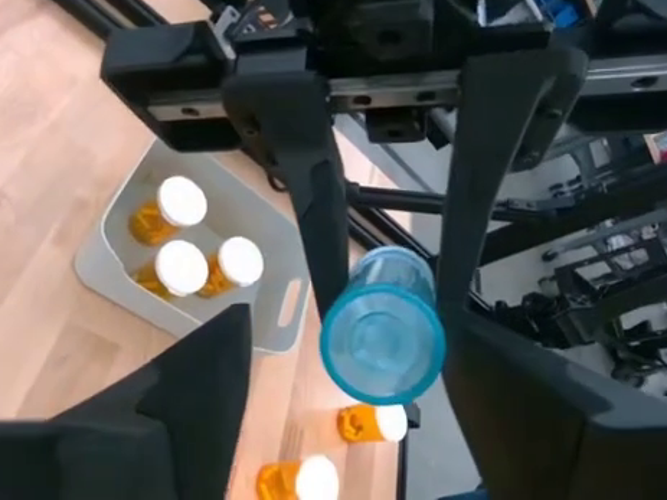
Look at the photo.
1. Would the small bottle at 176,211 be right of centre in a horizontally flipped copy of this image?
Yes.
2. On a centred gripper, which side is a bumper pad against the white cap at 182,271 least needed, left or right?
Right.
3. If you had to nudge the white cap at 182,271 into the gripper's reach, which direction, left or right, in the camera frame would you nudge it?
Right.
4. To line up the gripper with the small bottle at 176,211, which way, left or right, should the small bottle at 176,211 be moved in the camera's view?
Right.
